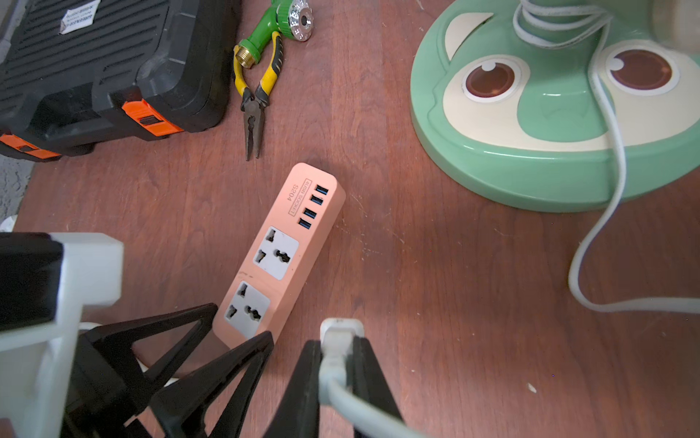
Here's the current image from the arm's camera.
How far off is the spot at pixel (399, 92) from whoever took this picture? Use inches. about 10.2 in
is the spot at pixel (411, 399) more distant from the lens than the spot at pixel (91, 199)
Write 1 for yes and 0 for no. 0
Looking at this photo, is the spot at pixel (387, 56) or the spot at pixel (109, 202) farther from where the picture was taken? the spot at pixel (109, 202)
At what distance from the camera does the spot at pixel (399, 242) appear? Use inches. about 8.7 in
Find the distance between the spot at pixel (400, 154) and the camera. Use inches. about 9.5 in
Please estimate how far the spot at pixel (399, 242) lies from the spot at pixel (399, 92). Use inches. about 5.9 in
